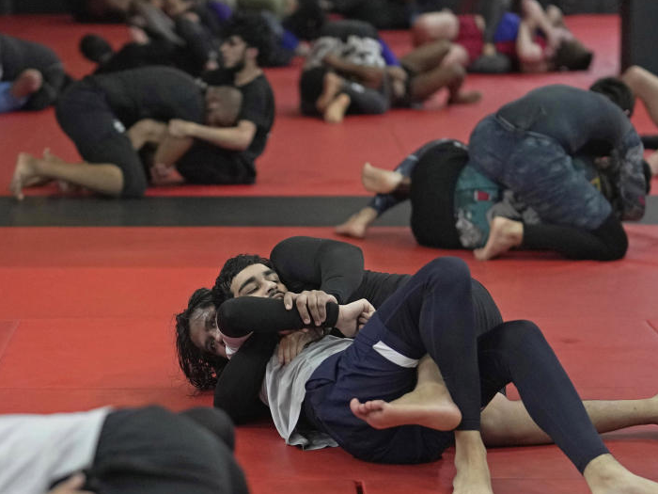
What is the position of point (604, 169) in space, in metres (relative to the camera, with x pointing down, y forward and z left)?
(-0.34, 9.84, -1.22)

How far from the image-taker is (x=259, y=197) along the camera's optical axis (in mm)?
12332

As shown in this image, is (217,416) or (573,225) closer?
(217,416)

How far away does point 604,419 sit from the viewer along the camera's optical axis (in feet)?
20.4

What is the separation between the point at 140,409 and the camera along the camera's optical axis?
4008 millimetres

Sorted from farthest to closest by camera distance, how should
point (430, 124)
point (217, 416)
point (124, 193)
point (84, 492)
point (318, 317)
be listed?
1. point (430, 124)
2. point (124, 193)
3. point (318, 317)
4. point (217, 416)
5. point (84, 492)

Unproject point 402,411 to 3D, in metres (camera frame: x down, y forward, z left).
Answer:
(0.39, 5.25, -0.17)

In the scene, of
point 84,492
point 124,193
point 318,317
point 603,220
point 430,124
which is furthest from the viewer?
point 430,124

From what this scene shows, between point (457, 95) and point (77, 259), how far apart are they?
8409mm

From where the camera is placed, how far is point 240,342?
6320 millimetres

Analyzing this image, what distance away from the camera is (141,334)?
792 centimetres

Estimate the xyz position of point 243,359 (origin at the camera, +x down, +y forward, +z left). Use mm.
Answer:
(315, 6204, 237)

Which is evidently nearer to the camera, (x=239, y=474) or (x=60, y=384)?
(x=239, y=474)

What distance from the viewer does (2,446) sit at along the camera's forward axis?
381cm

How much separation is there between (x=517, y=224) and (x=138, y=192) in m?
3.19

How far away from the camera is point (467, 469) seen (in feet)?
18.2

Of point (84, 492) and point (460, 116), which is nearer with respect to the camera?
point (84, 492)

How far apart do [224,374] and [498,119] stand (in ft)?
12.0

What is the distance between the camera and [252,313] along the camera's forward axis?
5954 mm

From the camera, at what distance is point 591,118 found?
9.34 meters

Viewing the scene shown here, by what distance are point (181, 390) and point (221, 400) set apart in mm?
696

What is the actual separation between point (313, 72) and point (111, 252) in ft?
23.2

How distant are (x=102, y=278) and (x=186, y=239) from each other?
4.22ft
